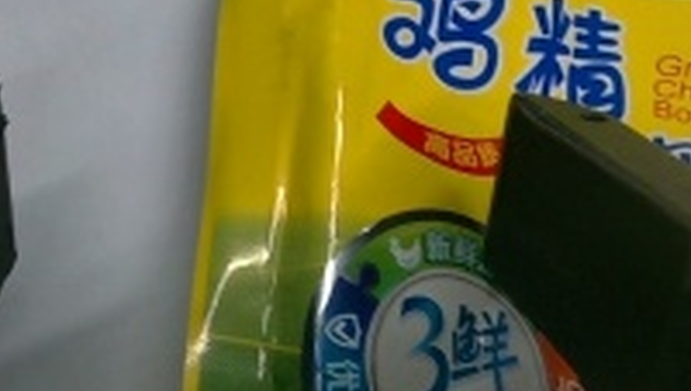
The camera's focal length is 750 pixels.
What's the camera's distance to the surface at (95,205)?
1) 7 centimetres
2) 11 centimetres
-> 2)
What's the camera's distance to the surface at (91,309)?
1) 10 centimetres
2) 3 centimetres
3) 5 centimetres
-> 1)
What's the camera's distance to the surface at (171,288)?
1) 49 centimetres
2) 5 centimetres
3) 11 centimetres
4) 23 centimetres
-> 3)
